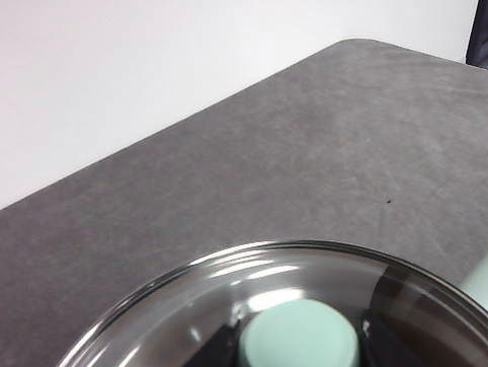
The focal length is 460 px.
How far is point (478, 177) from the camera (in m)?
0.49
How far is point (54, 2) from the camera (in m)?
0.41
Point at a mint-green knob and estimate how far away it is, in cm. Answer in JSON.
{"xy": [299, 348], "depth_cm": 10.8}
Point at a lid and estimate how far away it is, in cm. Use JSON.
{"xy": [146, 338], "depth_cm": 16.6}
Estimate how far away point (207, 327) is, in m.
0.18
